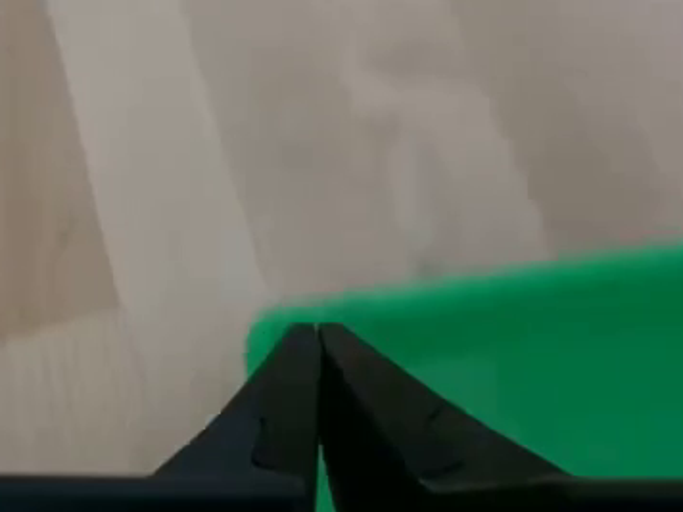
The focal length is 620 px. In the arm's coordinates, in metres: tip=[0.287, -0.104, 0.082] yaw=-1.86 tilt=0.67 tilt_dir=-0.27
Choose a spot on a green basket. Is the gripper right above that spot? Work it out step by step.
Green basket: pixel (662, 361)
Where the gripper would land: (293, 384)
Gap right in the picture ≈ 0.112 m
Gap up in the picture ≈ 0.007 m
Picture right, in the arm's axes = (cos(yaw), sin(yaw)) = (cos(-1.86), sin(-1.86)) = (-0.285, -0.958)
Picture up, in the arm's axes = (-sin(yaw), cos(yaw)) = (0.958, -0.285)
Move = gap right * picture right + gap up * picture up = 0.112 * (-0.285, -0.958) + 0.007 * (0.958, -0.285) = (-0.025, -0.109) m
New position = tip + move = (0.287, -0.104) + (-0.025, -0.109) = (0.262, -0.213) m
Distance to move = sqrt((-0.025)^2 + (-0.109)^2) = 0.112 m
Lined up (within 0.02 m)? 0.112 >= 0.02, so no
